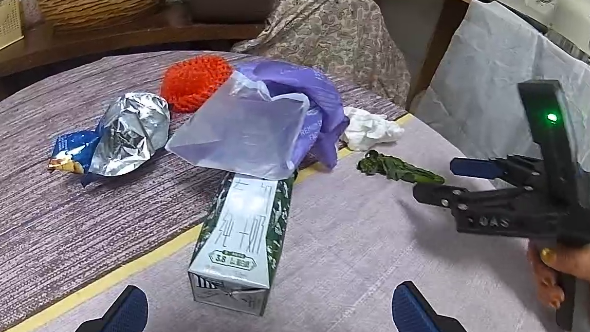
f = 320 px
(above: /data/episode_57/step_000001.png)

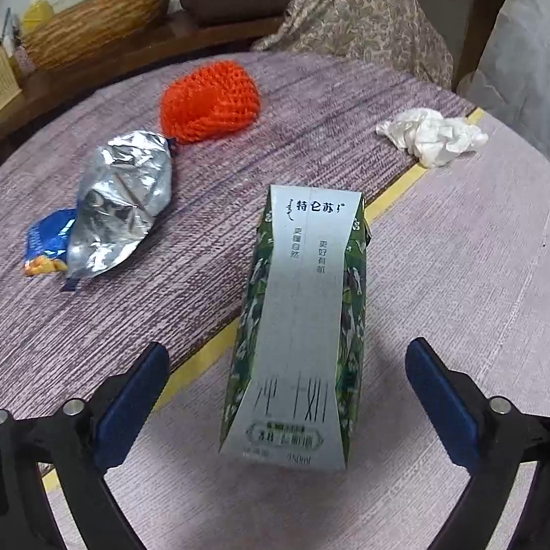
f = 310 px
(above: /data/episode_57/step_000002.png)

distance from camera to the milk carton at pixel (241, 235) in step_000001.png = 17.4 centimetres
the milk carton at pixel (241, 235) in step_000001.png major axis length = 8.4 centimetres
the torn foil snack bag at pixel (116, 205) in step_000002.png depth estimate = 15.4 centimetres
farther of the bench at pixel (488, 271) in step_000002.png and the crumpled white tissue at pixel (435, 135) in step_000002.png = the crumpled white tissue
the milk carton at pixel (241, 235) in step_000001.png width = 4.8 centimetres
